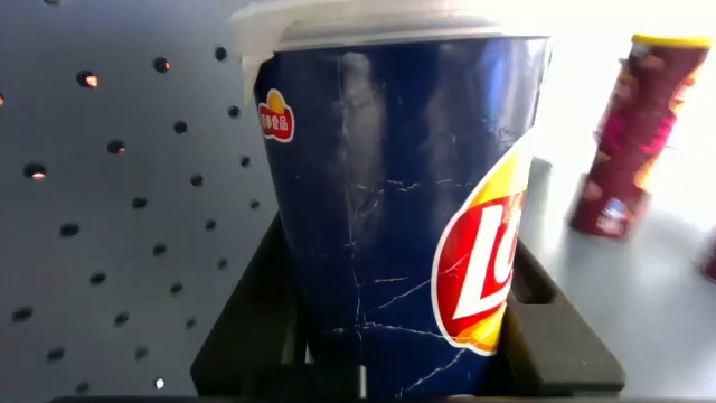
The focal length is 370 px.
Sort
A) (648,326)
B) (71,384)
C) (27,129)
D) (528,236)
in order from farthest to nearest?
(528,236) → (648,326) → (71,384) → (27,129)

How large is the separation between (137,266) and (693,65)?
43.4 cm

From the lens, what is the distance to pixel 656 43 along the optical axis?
296 mm

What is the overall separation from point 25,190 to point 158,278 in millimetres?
77

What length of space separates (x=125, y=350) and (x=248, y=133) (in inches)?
5.68

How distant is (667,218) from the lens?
45.2 cm

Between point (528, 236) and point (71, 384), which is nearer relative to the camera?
point (71, 384)

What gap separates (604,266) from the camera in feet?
1.269

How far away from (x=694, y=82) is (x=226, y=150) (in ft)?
1.243

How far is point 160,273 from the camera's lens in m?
0.209

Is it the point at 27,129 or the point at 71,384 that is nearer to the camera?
the point at 27,129

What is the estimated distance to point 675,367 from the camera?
0.929 ft

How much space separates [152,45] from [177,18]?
1.9 centimetres

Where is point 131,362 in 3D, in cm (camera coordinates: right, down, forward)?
(-12.9, 8.8, 20.9)

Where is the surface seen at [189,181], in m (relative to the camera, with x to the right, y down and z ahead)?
(-0.095, -0.016, 0.208)

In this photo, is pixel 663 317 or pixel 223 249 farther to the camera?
pixel 663 317

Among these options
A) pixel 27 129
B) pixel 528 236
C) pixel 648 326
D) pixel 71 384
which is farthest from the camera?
pixel 528 236

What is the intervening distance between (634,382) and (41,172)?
15.74 inches

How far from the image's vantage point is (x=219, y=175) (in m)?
0.220

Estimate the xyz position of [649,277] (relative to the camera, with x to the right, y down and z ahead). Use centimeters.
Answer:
(30.5, 6.9, 37.0)

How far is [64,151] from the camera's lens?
164mm

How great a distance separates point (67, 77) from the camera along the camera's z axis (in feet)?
0.520

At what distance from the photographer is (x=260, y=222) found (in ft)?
0.816
